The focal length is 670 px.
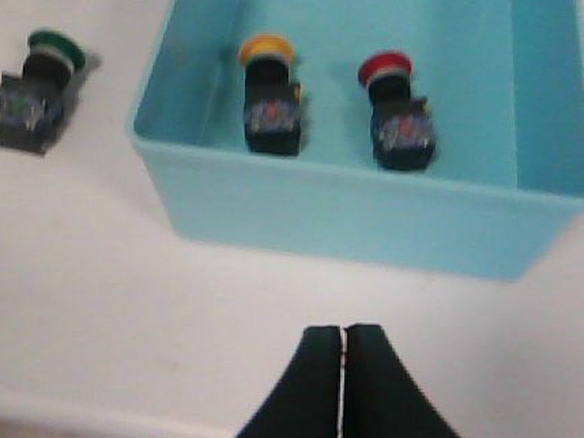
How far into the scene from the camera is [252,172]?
1.088 ft

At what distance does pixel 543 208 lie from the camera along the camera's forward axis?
0.323m

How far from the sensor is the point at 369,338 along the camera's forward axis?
0.107m

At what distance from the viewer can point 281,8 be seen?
1.711 ft

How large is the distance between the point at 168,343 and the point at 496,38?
0.334 metres

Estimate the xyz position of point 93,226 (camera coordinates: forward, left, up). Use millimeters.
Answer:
(420, 120, -4)

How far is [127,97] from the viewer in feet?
1.557

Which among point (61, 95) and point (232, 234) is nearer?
point (232, 234)

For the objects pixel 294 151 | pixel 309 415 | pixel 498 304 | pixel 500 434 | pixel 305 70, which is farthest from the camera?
pixel 305 70

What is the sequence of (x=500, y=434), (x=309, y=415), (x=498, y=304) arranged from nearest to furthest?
1. (x=309, y=415)
2. (x=500, y=434)
3. (x=498, y=304)

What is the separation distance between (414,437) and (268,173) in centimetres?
25.9

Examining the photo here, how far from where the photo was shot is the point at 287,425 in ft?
0.266

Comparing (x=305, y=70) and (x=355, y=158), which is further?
(x=305, y=70)

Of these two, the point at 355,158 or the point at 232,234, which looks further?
the point at 355,158

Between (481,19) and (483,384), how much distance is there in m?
0.293

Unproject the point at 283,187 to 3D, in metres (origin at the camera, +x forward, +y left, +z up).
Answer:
(0.341, 0.004, 0.016)

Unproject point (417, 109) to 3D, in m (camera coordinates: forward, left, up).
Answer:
(0.433, -0.082, 0.072)

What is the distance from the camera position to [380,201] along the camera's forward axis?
34.1cm

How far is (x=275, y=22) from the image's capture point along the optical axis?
515mm

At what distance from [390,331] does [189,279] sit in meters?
0.122

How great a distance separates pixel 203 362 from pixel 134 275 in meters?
0.069

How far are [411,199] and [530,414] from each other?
0.141m

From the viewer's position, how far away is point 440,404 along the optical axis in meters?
0.366
